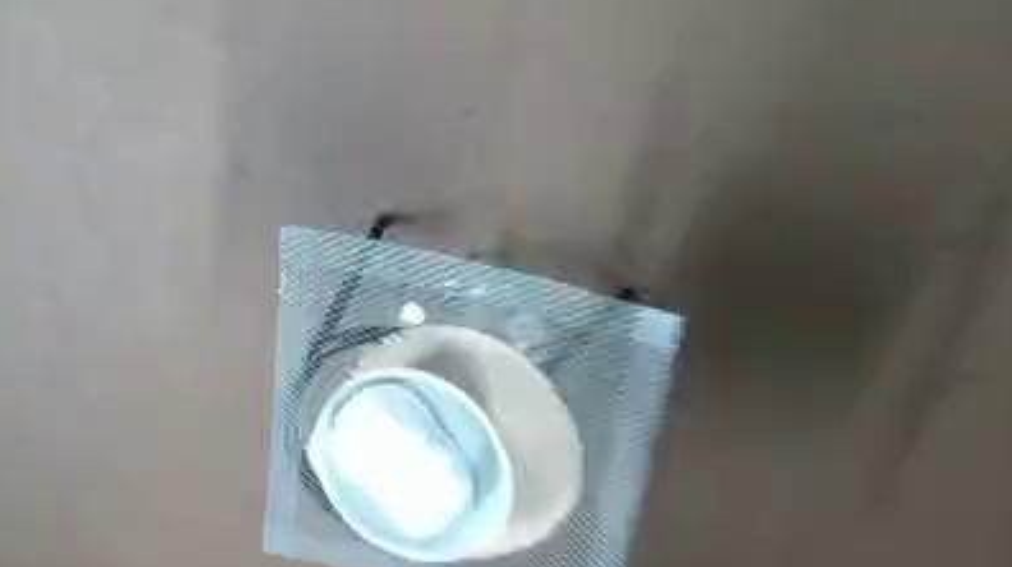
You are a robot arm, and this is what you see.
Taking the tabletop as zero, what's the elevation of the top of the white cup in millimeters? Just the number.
146
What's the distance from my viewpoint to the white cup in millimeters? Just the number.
318
